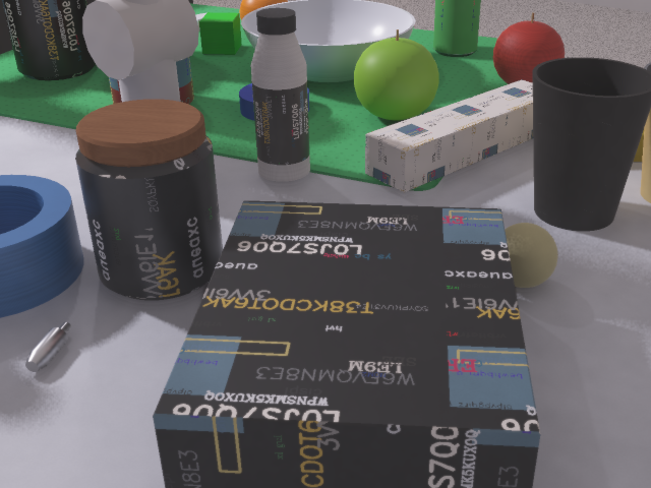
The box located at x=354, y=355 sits 37.2 cm from the camera.
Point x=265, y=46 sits 61.7 cm from the camera.
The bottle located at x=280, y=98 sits 62.9 cm from the camera.
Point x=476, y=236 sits 46.4 cm from the camera.
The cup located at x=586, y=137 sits 54.3 cm from the camera.
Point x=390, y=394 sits 34.7 cm from the camera.
